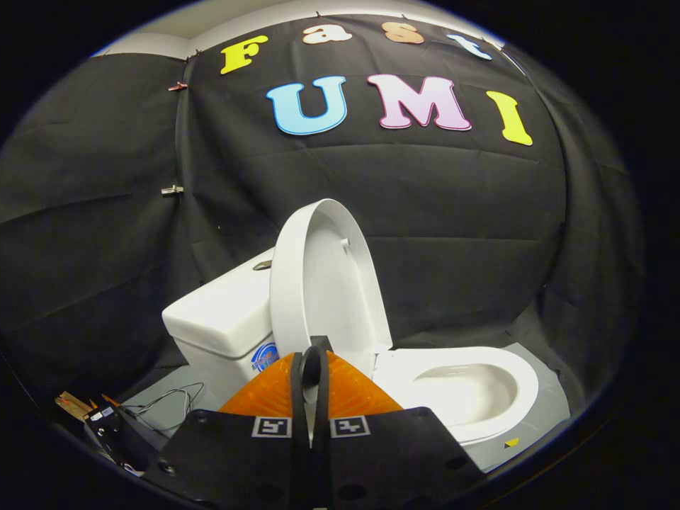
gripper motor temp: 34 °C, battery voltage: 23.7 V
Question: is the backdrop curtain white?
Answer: No, it's black

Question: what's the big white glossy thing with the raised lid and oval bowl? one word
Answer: Toilet

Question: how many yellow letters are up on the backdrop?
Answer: There are two yellow letters.

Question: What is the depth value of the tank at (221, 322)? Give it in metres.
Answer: 0.160 meters.

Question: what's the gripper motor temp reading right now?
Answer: 34 °C

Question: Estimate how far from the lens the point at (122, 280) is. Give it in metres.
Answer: 0.592 meters.

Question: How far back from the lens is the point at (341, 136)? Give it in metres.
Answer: 0.691 meters.

